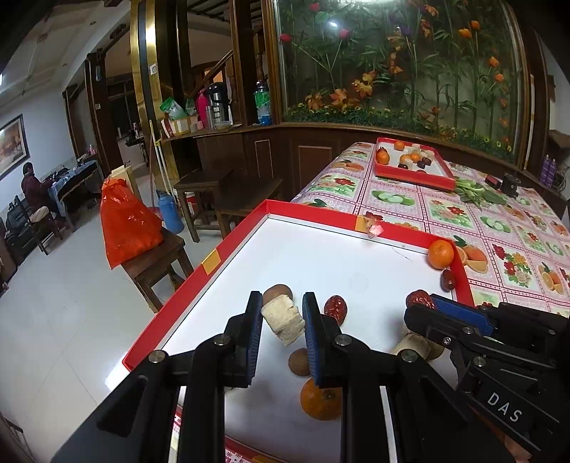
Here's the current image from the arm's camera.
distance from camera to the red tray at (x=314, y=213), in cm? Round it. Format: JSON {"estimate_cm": 28}
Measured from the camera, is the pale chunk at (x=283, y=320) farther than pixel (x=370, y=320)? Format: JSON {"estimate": false}
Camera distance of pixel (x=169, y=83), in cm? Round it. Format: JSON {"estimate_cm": 138}
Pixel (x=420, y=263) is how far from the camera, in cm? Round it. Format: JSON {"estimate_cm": 23}
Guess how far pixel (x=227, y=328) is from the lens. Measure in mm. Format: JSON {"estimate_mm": 91}
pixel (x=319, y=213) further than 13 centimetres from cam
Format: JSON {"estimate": true}
